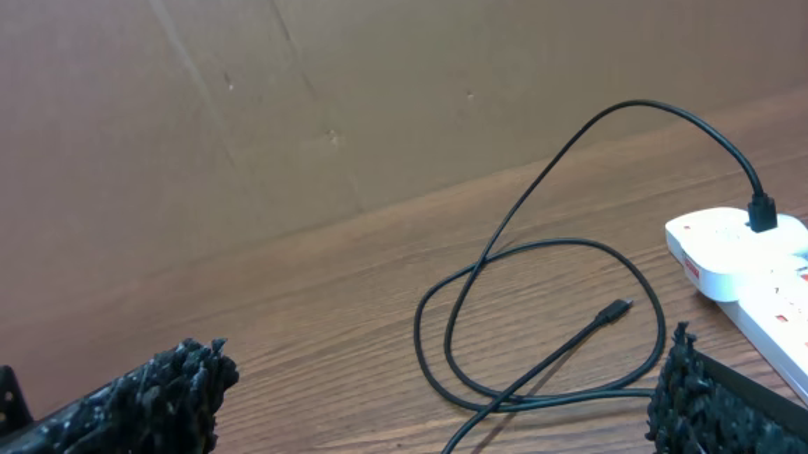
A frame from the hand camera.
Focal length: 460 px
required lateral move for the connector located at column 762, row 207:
right
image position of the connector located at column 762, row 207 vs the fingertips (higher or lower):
higher
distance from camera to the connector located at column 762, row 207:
10.9 inches
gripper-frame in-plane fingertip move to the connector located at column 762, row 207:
right 7.7 inches and down 1.9 inches
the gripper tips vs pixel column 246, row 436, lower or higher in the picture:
higher
